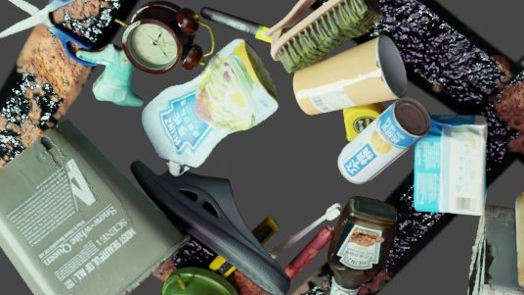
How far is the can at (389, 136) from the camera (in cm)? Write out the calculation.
Edges: (343, 177), (423, 106)
True size ≈ 13.0 cm
Size in pixels = √((423 - 343)² + (177 - 106)²) = 107 px
Focal length ≈ 900 px
Depth = focal length · true size / size in pixels = 900 · 13.0 / 107 = 109.3 cm
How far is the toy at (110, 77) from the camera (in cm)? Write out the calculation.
Edges: (108, 44), (135, 107)
True size ≈ 8.8 cm
Size in pixels = √((135 - 108)² + (107 - 44)²) = 69 px
Depth = focal length · true size / size in pixels = 900 · 8.8 / 69 = 114.8 cm
